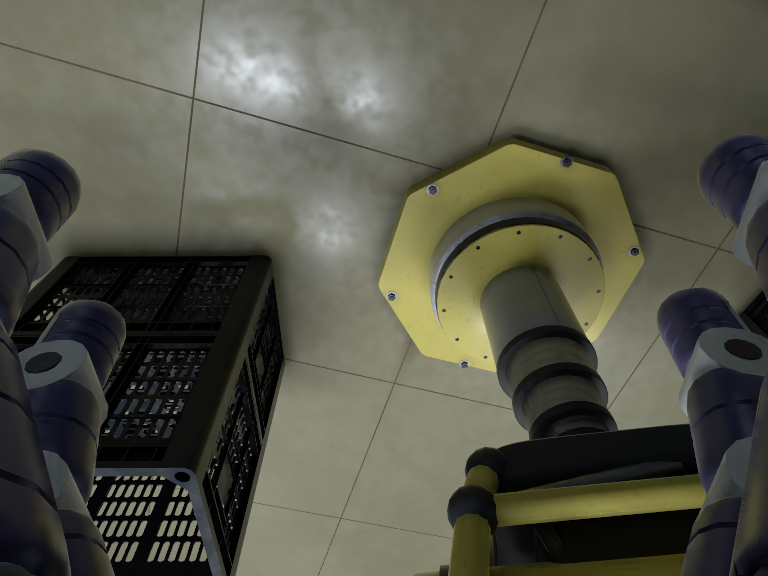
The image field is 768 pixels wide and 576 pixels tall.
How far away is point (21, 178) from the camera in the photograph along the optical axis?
16.0 cm

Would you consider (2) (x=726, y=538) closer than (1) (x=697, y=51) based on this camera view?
Yes

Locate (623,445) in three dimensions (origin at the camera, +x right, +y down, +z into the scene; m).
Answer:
(0.272, 0.179, 0.625)

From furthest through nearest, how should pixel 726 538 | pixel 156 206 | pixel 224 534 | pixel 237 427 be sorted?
pixel 156 206 → pixel 237 427 → pixel 224 534 → pixel 726 538

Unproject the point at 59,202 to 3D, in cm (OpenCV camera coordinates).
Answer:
(-10.1, -2.7, 17.0)

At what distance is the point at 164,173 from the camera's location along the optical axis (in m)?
1.175

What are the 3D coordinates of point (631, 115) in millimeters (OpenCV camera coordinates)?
(501, -349, 1112)

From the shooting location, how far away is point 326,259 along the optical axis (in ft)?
4.215

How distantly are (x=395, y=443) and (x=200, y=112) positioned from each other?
103.0 centimetres

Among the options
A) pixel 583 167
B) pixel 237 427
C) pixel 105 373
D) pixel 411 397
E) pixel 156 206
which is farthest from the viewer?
pixel 411 397

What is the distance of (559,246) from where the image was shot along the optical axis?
3.570 feet

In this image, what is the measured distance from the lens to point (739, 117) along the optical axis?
1.114 metres

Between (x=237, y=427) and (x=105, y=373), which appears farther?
(x=237, y=427)

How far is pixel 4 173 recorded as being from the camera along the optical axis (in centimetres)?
15.9

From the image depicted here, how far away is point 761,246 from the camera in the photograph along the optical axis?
0.135 m

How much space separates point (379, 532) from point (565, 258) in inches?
46.94

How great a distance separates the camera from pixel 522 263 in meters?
1.108

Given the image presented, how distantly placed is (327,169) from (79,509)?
1076 mm

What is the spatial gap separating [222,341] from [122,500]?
1.323 feet

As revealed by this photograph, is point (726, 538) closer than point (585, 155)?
Yes

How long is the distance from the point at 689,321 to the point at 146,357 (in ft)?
3.320

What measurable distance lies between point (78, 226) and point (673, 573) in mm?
1270

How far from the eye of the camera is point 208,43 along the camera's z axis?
1.041m
